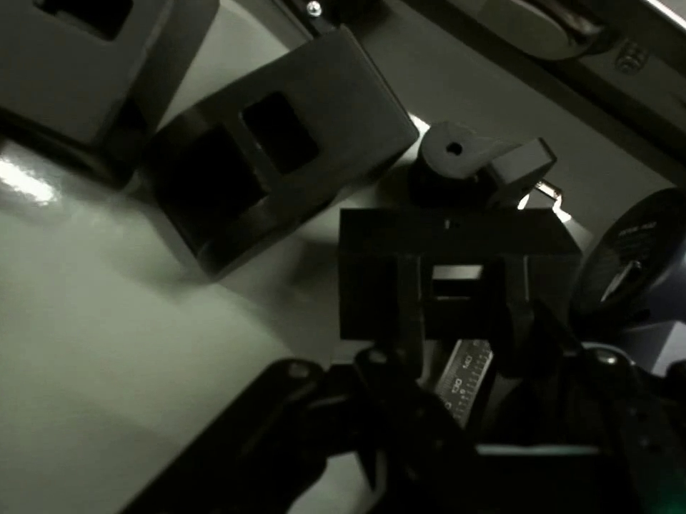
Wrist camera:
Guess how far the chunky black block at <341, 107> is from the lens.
16.4cm
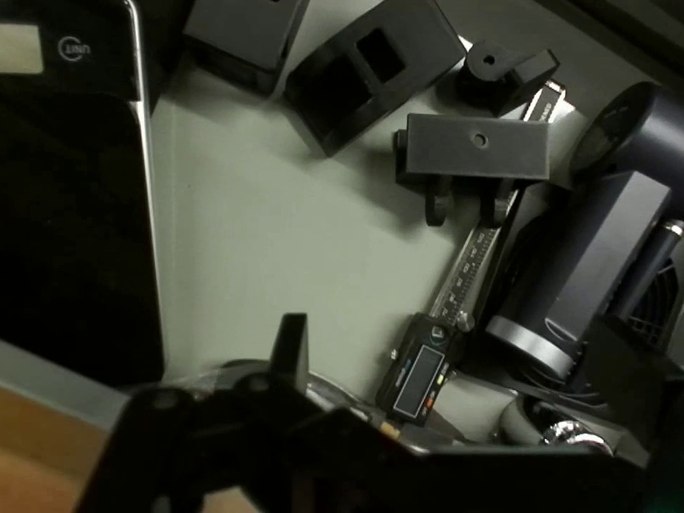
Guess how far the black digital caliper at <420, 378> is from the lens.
29.4cm
